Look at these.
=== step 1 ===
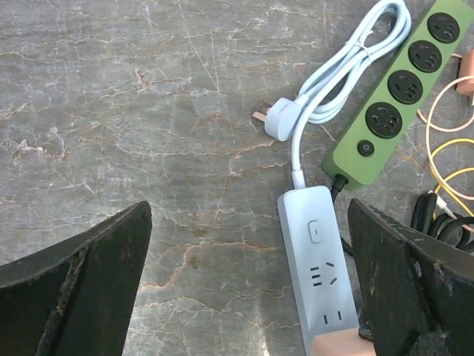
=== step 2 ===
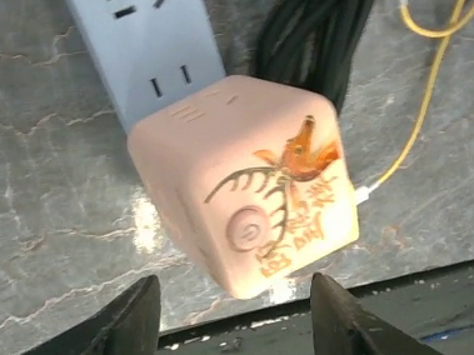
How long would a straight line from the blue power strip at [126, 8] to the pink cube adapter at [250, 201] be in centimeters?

8.1 cm

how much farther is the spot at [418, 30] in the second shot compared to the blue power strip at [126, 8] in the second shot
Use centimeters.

8.5 cm

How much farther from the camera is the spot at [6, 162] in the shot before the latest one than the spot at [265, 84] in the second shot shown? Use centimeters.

12.2 cm

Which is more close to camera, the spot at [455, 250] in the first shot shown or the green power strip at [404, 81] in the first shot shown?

the spot at [455, 250] in the first shot shown

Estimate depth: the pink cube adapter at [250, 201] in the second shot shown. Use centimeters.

15.1 cm

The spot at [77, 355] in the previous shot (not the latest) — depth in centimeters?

9.1 cm

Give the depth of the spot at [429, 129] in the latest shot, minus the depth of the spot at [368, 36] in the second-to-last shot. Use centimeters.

-7.7 cm

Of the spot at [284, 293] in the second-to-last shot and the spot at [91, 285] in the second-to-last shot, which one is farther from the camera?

the spot at [284, 293] in the second-to-last shot

